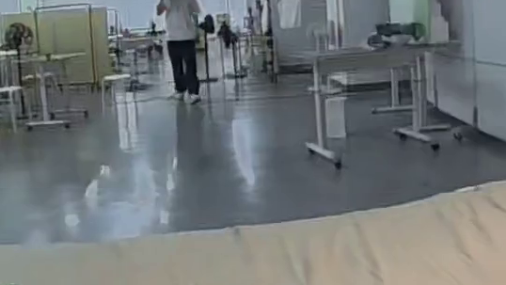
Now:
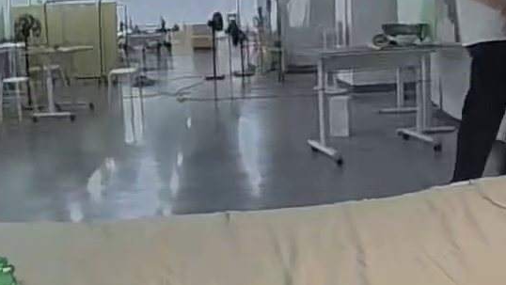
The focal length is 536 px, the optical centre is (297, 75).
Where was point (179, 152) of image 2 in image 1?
[174, 158]
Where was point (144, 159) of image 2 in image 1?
[139, 166]
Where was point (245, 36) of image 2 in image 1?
[236, 37]
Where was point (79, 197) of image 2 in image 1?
[77, 208]
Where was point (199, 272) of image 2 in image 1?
out of view
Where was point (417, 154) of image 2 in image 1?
[414, 154]
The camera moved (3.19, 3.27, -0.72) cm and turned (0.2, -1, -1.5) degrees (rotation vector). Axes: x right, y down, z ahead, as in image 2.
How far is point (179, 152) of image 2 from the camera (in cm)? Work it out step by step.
Match in image 1: (174, 158)
Lens distortion: small
Corrected for the turn = (174, 158) rotated by (-0.2, 1, 1.5) degrees = (182, 156)
Disparity in y = 156 - 152 = 4 px, too small to triangulate
Depth ≈ 401.2 cm
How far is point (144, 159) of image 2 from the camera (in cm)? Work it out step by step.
Match in image 1: (139, 166)
Lens distortion: too large to triangulate
Depth ≈ 380.2 cm
